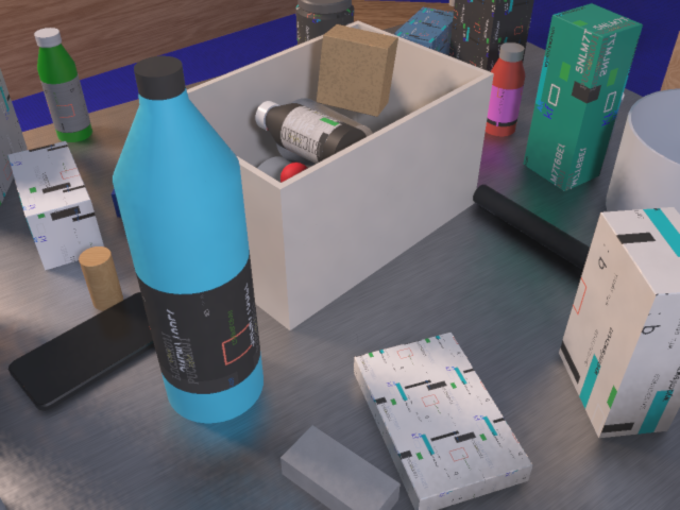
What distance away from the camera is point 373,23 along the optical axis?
2.362 metres

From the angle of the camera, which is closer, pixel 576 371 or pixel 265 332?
pixel 576 371

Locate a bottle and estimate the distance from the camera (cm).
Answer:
(506,90), 93.0 cm

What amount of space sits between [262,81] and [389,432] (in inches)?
16.30

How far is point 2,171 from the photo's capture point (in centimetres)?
86.4

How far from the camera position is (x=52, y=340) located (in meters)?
0.674

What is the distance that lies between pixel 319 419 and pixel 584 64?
0.485 metres

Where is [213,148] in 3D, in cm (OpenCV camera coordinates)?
(-8.5, -7.1, 47.1)

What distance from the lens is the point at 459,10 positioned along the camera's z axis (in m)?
1.029

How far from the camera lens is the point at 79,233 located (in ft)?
2.478

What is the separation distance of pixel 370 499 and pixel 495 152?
1.822ft

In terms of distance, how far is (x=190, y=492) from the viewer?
0.561 meters

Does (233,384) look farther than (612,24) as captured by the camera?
No

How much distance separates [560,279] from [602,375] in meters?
0.185

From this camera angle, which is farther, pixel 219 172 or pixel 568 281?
pixel 568 281

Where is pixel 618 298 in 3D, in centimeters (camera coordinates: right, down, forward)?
(21.5, 3.3, 54.3)

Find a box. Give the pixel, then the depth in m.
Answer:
(579, 94), 0.798 m

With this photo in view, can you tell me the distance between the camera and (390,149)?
67.3 centimetres

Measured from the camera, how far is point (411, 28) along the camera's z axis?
1.073m
